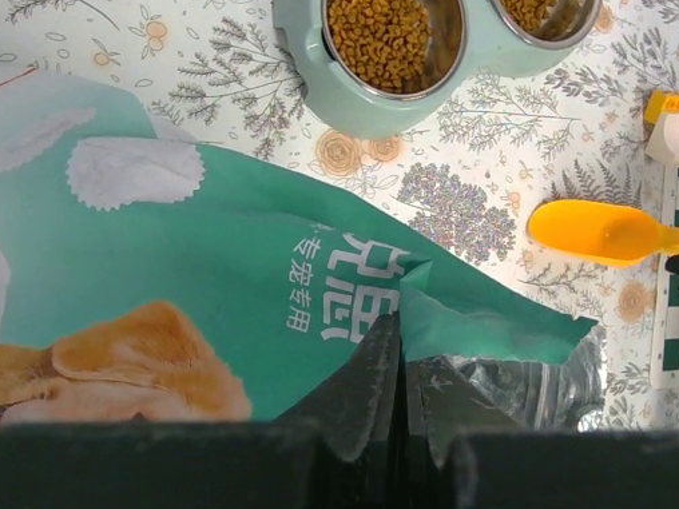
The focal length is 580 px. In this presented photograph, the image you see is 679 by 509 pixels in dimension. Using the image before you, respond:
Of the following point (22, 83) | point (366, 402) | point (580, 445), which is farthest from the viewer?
point (22, 83)

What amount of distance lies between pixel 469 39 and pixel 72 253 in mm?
355

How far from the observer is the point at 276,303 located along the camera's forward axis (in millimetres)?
175

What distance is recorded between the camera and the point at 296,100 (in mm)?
457

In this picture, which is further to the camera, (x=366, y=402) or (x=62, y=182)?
(x=62, y=182)

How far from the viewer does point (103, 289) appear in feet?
0.645

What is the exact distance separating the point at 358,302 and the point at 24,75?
0.625 ft

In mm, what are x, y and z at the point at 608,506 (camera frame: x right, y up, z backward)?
(14, -14, -29)

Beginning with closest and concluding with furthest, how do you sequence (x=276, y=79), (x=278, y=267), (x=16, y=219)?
1. (x=278, y=267)
2. (x=16, y=219)
3. (x=276, y=79)

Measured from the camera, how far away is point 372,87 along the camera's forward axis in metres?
0.426

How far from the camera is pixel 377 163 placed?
483 mm

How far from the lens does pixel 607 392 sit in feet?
1.930

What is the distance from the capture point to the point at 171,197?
0.201 meters

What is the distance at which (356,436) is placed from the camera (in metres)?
0.072

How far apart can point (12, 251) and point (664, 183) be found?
2.030ft

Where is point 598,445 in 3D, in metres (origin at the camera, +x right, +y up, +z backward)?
(0.015, -0.011, -0.031)

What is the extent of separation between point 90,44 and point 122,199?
25.6cm

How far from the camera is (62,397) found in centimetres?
18.5

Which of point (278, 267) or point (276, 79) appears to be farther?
point (276, 79)

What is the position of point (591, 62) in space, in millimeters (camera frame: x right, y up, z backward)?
(257, 196, -555)

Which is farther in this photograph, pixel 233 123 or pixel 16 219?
pixel 233 123

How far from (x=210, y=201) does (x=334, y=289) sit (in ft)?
0.191

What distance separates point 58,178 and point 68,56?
230mm
